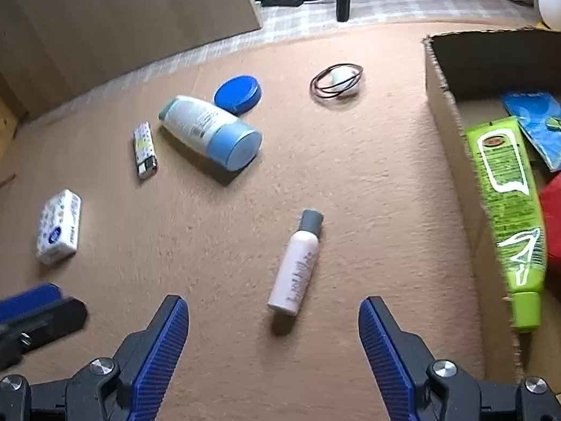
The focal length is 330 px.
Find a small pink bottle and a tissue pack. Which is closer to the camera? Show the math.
Small pink bottle: at (295, 261), depth ≈ 21.1 cm
Tissue pack: at (60, 225), depth ≈ 30.8 cm
Depths: 21.1 < 30.8
Answer: small pink bottle
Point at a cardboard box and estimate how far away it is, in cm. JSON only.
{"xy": [443, 101], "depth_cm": 19.0}
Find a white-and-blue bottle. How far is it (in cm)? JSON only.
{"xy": [210, 133], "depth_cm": 28.2}
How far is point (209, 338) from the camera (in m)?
0.22
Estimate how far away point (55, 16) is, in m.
0.39
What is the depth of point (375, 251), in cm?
21.4
